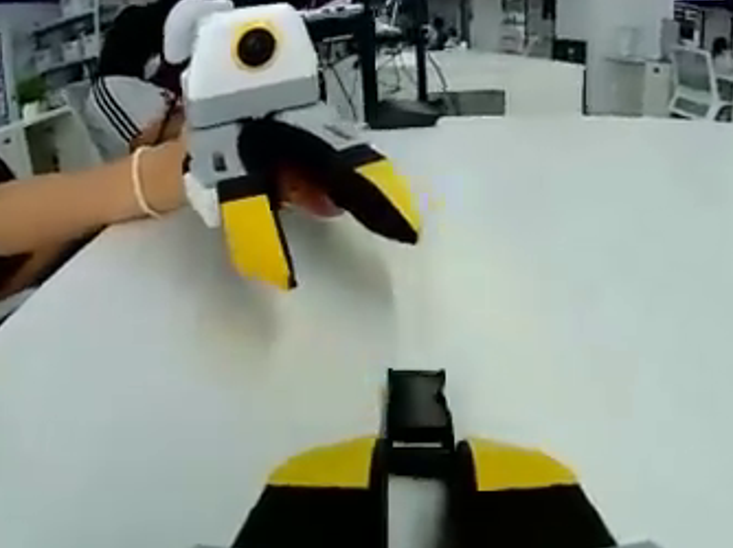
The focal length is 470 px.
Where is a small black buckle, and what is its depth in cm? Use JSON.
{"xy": [420, 437], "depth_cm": 13.2}
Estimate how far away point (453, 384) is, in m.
0.16
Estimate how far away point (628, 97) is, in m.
4.02
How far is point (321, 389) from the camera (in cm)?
16.1
